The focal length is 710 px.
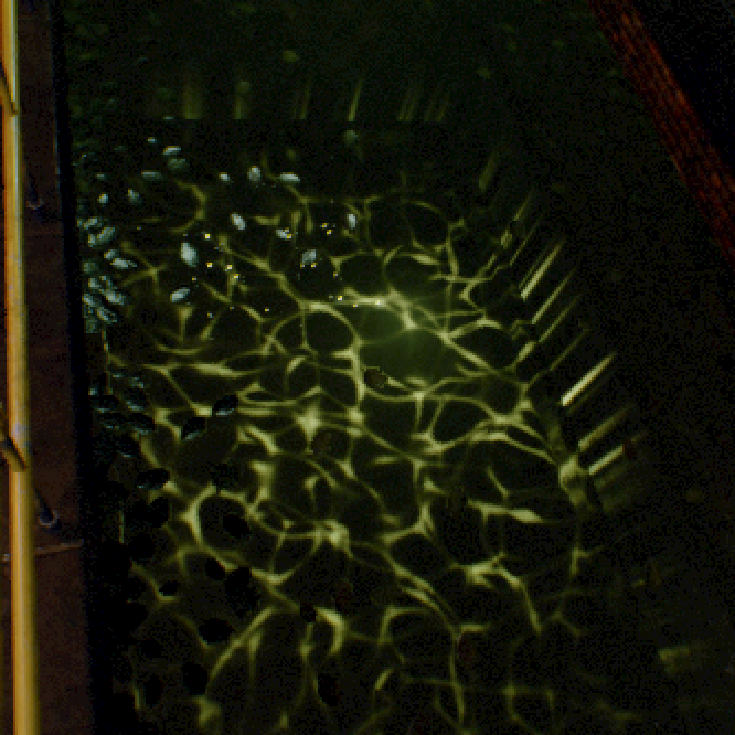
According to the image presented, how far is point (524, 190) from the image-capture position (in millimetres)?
8365

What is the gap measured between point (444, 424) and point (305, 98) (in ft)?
14.8

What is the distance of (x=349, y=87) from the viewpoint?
8.95m

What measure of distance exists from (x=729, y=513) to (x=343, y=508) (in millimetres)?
3968

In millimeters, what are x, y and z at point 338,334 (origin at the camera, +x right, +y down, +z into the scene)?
(-306, -439, 8922)

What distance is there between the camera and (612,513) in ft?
24.6

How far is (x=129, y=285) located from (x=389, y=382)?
123 inches

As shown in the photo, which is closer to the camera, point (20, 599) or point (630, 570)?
point (20, 599)

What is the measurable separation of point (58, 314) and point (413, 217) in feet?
24.0

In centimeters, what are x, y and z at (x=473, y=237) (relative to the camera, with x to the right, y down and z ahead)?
(147, -178, 933)

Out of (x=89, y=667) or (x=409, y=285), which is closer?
(x=89, y=667)

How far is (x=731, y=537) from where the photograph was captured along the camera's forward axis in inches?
230

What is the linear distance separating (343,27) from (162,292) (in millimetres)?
3698

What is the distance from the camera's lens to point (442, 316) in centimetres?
899

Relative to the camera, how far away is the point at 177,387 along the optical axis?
776 cm

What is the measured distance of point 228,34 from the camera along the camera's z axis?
792cm

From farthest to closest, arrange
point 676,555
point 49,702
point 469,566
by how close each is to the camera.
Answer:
point 469,566, point 676,555, point 49,702

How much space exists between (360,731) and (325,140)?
6991 mm

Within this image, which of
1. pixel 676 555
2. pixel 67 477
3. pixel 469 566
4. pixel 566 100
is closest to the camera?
pixel 67 477

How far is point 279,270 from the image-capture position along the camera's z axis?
9.13 metres

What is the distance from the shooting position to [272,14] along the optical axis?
7784mm

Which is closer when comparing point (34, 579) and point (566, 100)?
point (34, 579)

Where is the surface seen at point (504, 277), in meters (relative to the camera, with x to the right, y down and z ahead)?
(1.79, -1.17, 8.83)
